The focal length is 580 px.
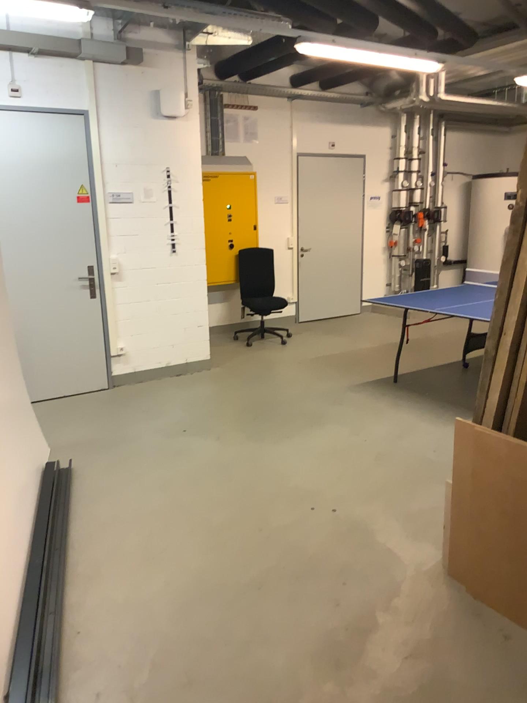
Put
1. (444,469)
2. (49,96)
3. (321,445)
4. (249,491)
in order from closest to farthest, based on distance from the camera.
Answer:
(249,491) → (444,469) → (321,445) → (49,96)

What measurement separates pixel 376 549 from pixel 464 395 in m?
2.39

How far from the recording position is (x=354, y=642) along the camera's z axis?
6.90 ft

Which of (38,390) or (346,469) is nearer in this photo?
(346,469)

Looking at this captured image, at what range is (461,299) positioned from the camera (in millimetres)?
4852

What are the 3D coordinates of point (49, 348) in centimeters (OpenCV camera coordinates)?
(-178, 4, 488)

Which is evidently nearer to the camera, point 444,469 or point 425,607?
point 425,607

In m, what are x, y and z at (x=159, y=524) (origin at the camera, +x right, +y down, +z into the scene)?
(-0.52, 0.91, 2.93)

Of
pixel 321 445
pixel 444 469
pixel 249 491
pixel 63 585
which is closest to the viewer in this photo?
pixel 63 585

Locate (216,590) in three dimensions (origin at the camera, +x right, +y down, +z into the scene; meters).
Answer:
(-0.19, 1.02, 2.41)

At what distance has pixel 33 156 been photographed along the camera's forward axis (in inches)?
179

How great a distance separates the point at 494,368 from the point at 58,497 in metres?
2.33

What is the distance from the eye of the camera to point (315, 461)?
361cm

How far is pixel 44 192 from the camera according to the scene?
4637mm

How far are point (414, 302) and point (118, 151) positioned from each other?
9.30ft

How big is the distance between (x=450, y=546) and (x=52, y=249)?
12.4ft

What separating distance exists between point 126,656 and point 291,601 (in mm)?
662

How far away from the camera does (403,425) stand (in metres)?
4.15

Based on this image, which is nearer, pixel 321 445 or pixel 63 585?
pixel 63 585

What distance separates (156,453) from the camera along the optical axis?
380cm

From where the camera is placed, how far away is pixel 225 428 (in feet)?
13.8

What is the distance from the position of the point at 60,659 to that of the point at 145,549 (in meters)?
0.70

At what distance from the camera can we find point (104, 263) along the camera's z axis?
4.94 metres
